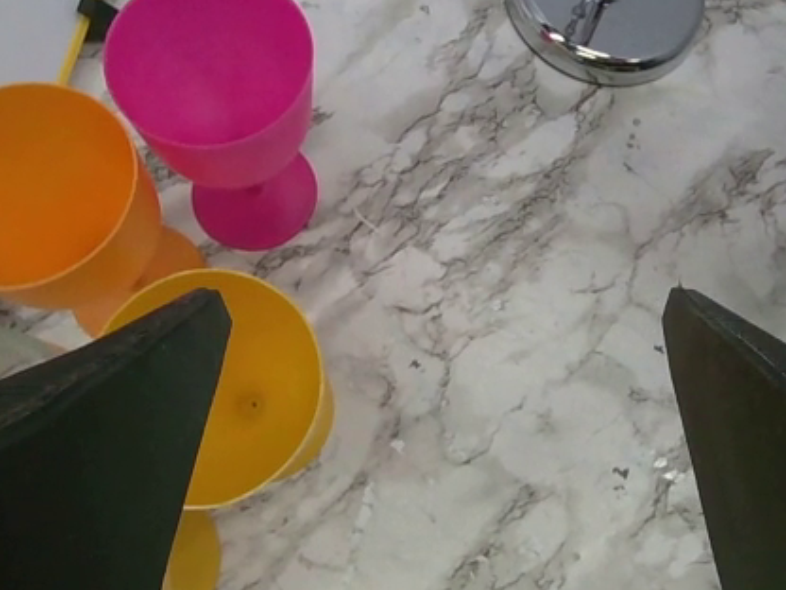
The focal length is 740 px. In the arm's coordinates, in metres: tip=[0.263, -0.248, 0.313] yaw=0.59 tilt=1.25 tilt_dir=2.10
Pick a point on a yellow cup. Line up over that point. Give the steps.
Yellow cup: pixel (269, 418)
Spot straight below the gripper: (379, 432)
Error right in the image ≈ -0.057 m
Error up in the image ≈ 0.002 m
Image right, in the arm's axes = (cos(yaw), sin(yaw)) = (cos(0.59), sin(0.59)) = (0.831, 0.556)
Image up, in the arm's axes = (-sin(yaw), cos(yaw)) = (-0.556, 0.831)
Move = error right × image right + error up × image up = -0.057 × (0.831, 0.556) + 0.002 × (-0.556, 0.831) = (-0.048, -0.030) m
Target = tip + move = (0.263, -0.248) + (-0.048, -0.030) = (0.215, -0.278) m
Length of the move = √((-0.048)² + (-0.030)²) = 0.057 m
Already lined up (within 0.02 m)? 0.057 ≥ 0.02, so no
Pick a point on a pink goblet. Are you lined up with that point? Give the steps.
Pink goblet: pixel (210, 50)
Spot straight below the gripper: (379, 432)
Error right in the image ≈ -0.091 m
Error up in the image ≈ 0.159 m
Image right, in the arm's axes = (cos(yaw), sin(yaw)) = (cos(0.59), sin(0.59)) = (0.831, 0.556)
Image up, in the arm's axes = (-sin(yaw), cos(yaw)) = (-0.556, 0.831)
Move = error right × image right + error up × image up = -0.091 × (0.831, 0.556) + 0.159 × (-0.556, 0.831) = (-0.164, 0.082) m
Target = tip + move = (0.263, -0.248) + (-0.164, 0.082) = (0.099, -0.166) m
Length of the move = √((-0.164)² + 0.082²) = 0.183 m
Lined up (within 0.02 m)? 0.183 ≥ 0.02, so no
